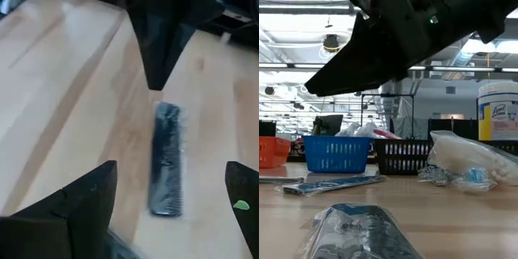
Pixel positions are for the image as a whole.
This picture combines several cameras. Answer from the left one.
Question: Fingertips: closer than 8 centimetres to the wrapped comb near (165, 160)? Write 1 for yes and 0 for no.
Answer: 0

